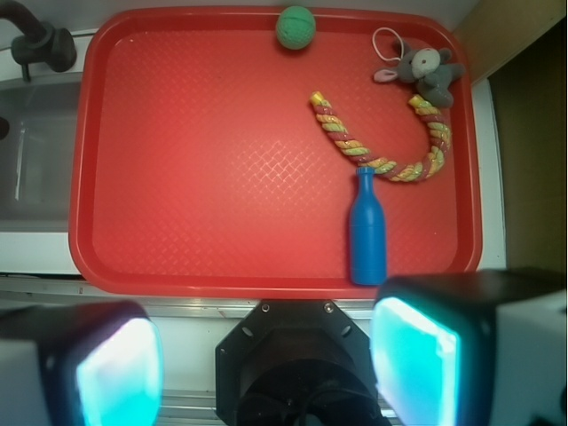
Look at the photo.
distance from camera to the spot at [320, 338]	23.9 centimeters.
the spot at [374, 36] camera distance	31.1 centimeters.
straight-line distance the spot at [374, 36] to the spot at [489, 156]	18.2 centimeters.
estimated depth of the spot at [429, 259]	28.7 centimeters.
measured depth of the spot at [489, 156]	30.4 centimeters.
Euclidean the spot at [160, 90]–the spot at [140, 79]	2.6 centimeters.
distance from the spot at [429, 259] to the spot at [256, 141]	21.1 centimeters.
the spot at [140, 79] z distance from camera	30.6 centimeters.
